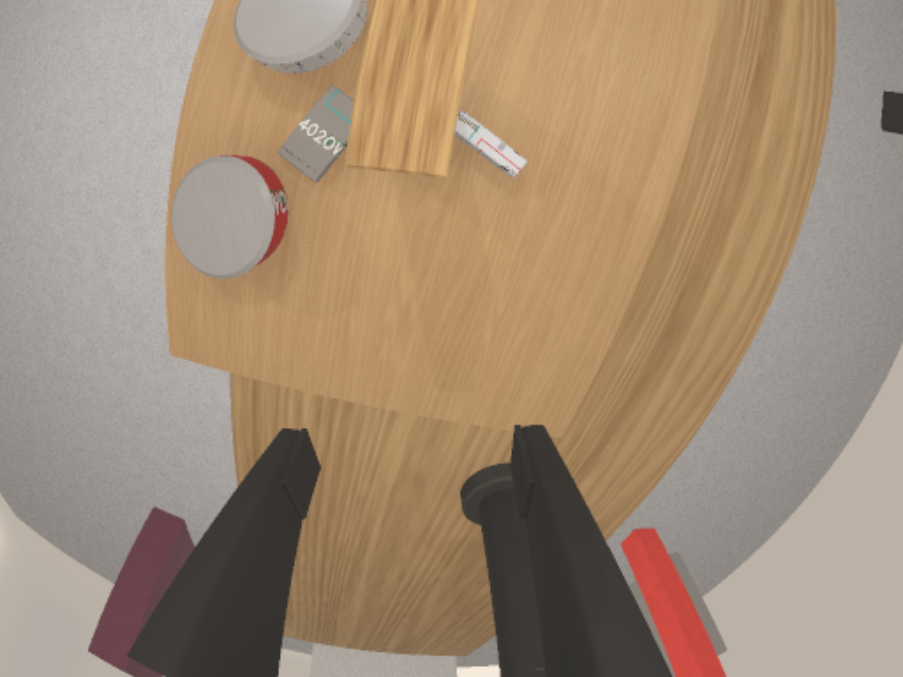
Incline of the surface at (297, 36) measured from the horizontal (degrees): 0
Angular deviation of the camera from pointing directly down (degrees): 27
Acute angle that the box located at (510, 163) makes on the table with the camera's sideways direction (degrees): 37
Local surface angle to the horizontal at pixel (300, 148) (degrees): 0
